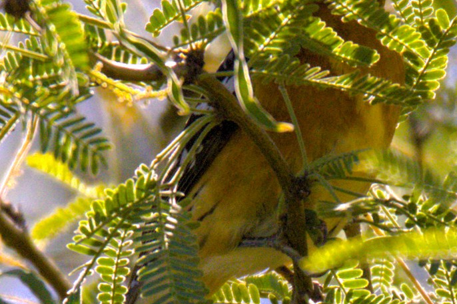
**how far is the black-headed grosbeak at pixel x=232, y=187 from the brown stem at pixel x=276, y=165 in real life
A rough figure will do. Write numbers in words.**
One hundred four millimetres

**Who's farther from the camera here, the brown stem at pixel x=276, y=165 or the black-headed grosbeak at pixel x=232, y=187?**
The black-headed grosbeak

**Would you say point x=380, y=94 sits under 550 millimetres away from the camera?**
Yes

